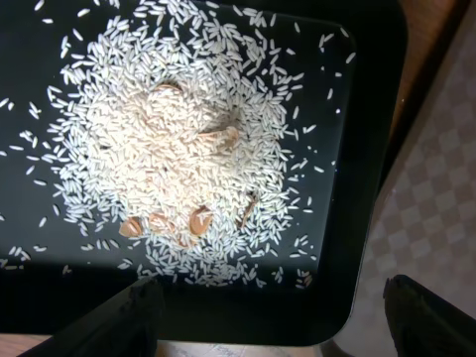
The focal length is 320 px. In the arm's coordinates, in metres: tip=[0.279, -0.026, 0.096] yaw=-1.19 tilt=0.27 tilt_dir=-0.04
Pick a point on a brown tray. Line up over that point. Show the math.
Brown tray: pixel (468, 199)
Where the gripper would land: (252, 199)
Error right in the image ≈ 0.141 m
Error up in the image ≈ -0.004 m
Image right, in the arm's axes = (cos(yaw), sin(yaw)) = (cos(-1.19), sin(-1.19)) = (0.372, -0.928)
Image up, in the arm's axes = (-sin(yaw), cos(yaw)) = (0.928, 0.372)
Move = error right × image right + error up × image up = 0.141 × (0.372, -0.928) + (-0.004) × (0.928, 0.372) = (0.049, -0.132) m
Target = tip + move = (0.279, -0.026) + (0.049, -0.132) = (0.328, -0.158) m
Length of the move = √(0.049² + (-0.132)²) = 0.141 m
Already lined up (within 0.02 m)? 0.141 ≥ 0.02, so no
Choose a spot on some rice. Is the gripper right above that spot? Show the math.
Rice: pixel (176, 169)
Where the gripper would land: (252, 199)
Error right in the image ≈ -0.043 m
Error up in the image ≈ 0.019 m
Image right, in the arm's axes = (cos(yaw), sin(yaw)) = (cos(-1.19), sin(-1.19)) = (0.372, -0.928)
Image up, in the arm's axes = (-sin(yaw), cos(yaw)) = (0.928, 0.372)
Move = error right × image right + error up × image up = -0.043 × (0.372, -0.928) + 0.019 × (0.928, 0.372) = (0.002, 0.047) m
Target = tip + move = (0.279, -0.026) + (0.002, 0.047) = (0.281, 0.021) m
Length of the move = √(0.002² + 0.047²) = 0.047 m
Lined up (within 0.02 m)? 0.047 ≥ 0.02, so no
